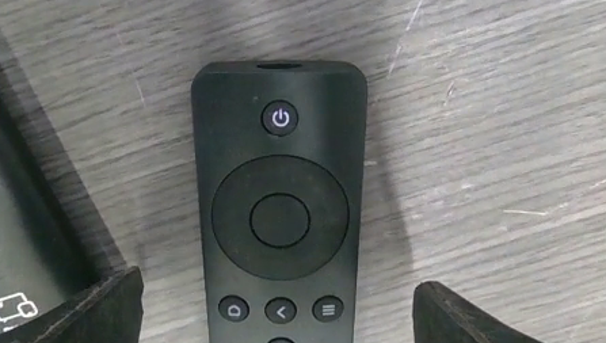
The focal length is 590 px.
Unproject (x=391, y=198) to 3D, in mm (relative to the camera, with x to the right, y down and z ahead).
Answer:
(22, 7, 152)

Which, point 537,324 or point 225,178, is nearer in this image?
point 225,178

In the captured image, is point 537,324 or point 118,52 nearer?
point 118,52

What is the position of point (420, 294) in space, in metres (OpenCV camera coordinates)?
(0.028, 0.030, 0.140)

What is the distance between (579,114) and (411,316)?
69 mm

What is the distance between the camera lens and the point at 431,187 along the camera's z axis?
0.497 feet

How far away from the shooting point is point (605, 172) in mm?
153

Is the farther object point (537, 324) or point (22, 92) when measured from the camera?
point (537, 324)

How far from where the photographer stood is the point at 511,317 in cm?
16.7

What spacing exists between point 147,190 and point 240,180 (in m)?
0.028

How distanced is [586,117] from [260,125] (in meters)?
0.080

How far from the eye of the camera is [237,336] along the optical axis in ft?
0.496

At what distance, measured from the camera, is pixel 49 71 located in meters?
0.136

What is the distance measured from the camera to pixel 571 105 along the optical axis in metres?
0.146

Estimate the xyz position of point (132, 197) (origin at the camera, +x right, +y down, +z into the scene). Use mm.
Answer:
(-44, 7, 148)

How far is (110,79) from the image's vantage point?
5.43 inches

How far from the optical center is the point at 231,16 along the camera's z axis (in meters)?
0.134

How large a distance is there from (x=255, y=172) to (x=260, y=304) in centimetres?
3.6

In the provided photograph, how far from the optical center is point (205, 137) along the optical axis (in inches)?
5.24

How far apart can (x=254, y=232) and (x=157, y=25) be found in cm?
5.2

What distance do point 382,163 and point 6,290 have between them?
0.323 feet
